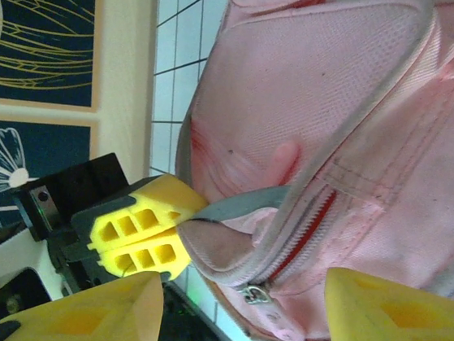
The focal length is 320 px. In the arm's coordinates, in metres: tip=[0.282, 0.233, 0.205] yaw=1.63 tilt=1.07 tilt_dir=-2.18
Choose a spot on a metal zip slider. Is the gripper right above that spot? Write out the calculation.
Metal zip slider: pixel (257, 295)
Where the gripper would land: (427, 250)
Offset right in the image ≈ -0.030 m
Offset up in the image ≈ -0.013 m
Image right, in the arm's axes = (cos(yaw), sin(yaw)) = (cos(1.63), sin(1.63)) = (-0.059, 0.998)
Image up, in the arm's axes = (-sin(yaw), cos(yaw)) = (-0.998, -0.059)
Move = offset right * image right + offset up * image up = -0.030 * (-0.059, 0.998) + (-0.013) * (-0.998, -0.059) = (0.015, -0.029) m
New position = tip + move = (0.282, 0.233) + (0.015, -0.029) = (0.297, 0.204) m
Length of the move = sqrt(0.015^2 + (-0.029)^2) = 0.033 m
Lined up (within 0.02 m)? 0.033 >= 0.02, so no
